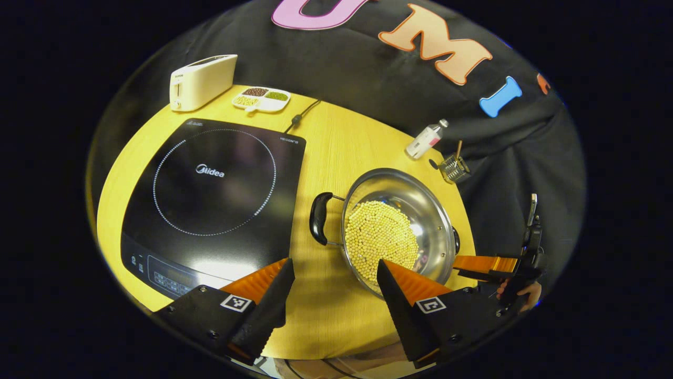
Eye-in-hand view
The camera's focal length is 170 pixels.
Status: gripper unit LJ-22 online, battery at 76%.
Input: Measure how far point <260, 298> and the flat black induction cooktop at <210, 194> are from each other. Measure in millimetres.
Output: 170
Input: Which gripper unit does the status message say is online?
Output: LJ-22
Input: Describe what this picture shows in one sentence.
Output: A two-fingered gripper reaches over a table holding a cooktop, a metal pot with small round yellow pieces in it, and a few other items.
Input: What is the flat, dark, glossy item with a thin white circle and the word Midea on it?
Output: An induction cooktop
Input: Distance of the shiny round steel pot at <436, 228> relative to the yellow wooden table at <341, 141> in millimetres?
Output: 329
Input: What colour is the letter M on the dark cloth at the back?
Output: The letter M is orange.
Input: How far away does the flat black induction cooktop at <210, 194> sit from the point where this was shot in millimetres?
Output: 175
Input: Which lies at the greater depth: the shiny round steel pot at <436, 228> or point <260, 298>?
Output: shiny round steel pot at <436, 228>
